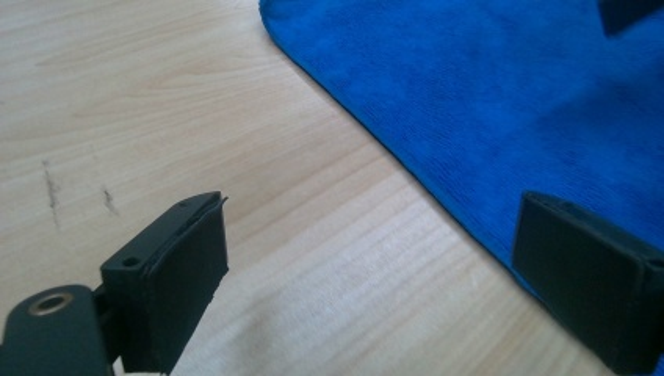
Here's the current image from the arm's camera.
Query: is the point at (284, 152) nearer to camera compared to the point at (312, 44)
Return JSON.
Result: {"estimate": true}
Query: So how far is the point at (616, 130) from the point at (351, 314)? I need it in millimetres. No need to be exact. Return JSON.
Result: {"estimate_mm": 175}
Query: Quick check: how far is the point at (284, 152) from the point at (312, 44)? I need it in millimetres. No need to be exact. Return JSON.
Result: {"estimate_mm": 88}
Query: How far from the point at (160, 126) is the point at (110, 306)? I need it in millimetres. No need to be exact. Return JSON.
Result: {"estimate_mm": 135}
